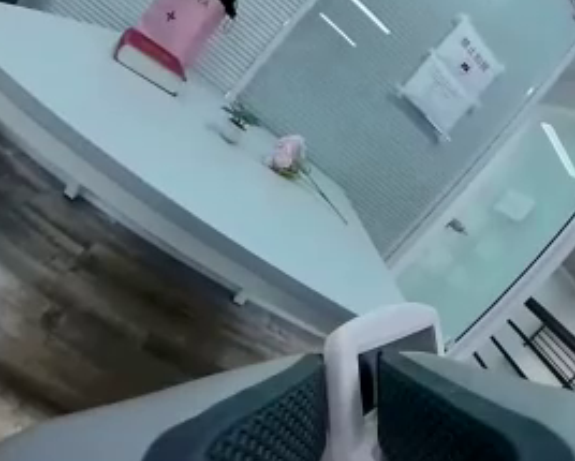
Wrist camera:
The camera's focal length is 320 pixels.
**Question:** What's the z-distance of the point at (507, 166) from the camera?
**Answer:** 177 cm

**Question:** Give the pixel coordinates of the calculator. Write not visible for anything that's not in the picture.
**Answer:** not visible

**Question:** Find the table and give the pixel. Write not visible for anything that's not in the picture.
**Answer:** (123, 151)

